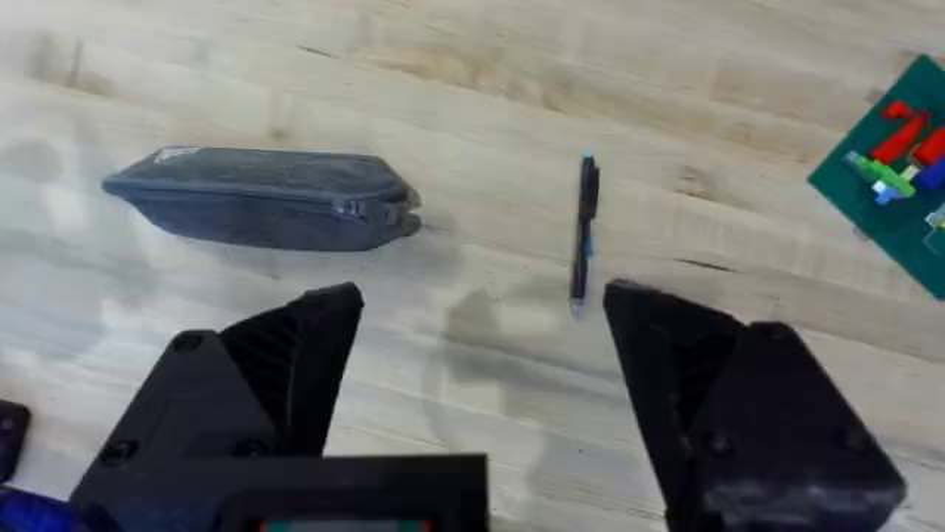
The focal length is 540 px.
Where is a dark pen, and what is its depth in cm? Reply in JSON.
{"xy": [588, 167], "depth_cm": 48.6}
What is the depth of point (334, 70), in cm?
49.7
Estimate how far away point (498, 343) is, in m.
0.482
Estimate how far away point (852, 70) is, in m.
0.496
